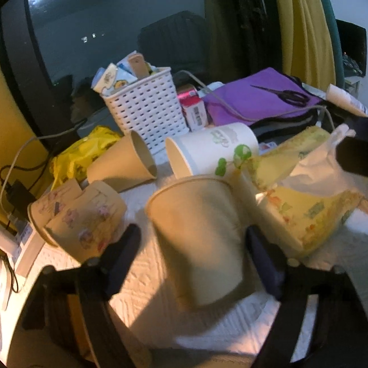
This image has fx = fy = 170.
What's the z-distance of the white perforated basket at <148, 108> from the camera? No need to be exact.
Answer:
Somewhere near 22 cm.
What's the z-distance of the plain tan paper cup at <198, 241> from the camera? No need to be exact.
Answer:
Somewhere near 10 cm.
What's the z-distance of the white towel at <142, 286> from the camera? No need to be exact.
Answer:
Somewhere near 14 cm.
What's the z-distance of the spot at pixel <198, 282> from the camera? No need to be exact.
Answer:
Somewhere near 9 cm.
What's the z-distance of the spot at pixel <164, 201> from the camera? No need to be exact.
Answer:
Somewhere near 12 cm.
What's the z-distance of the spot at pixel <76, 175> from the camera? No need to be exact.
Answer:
Somewhere near 22 cm.
